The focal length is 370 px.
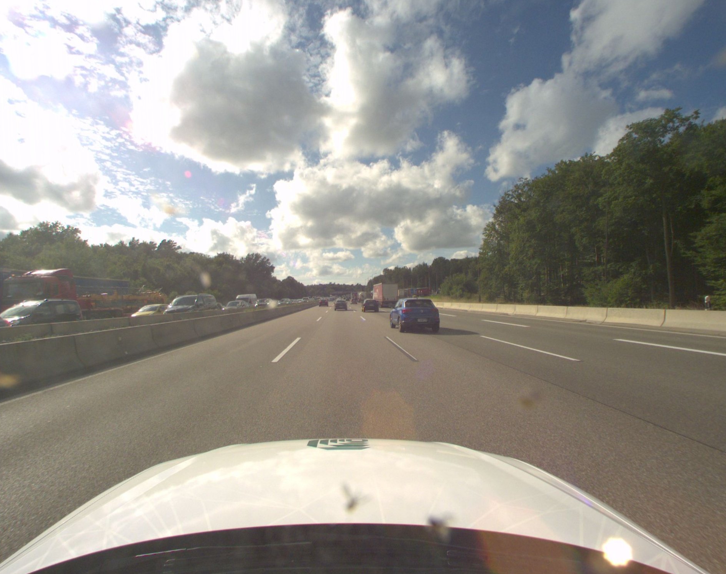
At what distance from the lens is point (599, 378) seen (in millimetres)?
7135

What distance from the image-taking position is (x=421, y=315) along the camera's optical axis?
15.3m

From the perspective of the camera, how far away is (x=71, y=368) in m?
7.63

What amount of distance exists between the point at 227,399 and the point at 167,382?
6.14 ft

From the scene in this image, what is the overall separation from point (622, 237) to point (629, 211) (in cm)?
387

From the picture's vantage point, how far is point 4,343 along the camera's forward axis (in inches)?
275

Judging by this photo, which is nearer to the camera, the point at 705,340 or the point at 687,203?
the point at 705,340

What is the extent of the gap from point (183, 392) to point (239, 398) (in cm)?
115

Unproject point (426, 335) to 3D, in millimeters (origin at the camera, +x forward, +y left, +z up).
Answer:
(14971, -2428, -1937)

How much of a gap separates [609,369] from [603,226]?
63.0 metres

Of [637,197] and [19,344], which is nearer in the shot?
[19,344]

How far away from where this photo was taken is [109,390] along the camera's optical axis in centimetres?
609

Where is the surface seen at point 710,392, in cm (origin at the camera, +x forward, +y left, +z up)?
(610, -524, -160)

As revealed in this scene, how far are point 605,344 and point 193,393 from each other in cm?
1180

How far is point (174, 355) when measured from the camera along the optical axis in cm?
1015

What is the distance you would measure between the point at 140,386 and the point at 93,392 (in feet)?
2.37

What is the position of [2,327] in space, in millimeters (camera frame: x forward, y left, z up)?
(7514, 7973, -883)

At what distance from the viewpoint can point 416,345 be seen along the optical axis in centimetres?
1207

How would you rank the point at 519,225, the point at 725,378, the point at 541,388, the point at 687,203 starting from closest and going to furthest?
the point at 541,388 → the point at 725,378 → the point at 687,203 → the point at 519,225

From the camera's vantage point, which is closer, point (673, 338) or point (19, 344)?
point (19, 344)

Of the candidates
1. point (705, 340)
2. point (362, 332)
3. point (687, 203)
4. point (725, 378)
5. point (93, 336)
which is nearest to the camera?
point (725, 378)

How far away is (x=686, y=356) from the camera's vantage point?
31.6 feet

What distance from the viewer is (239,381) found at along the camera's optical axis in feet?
22.6
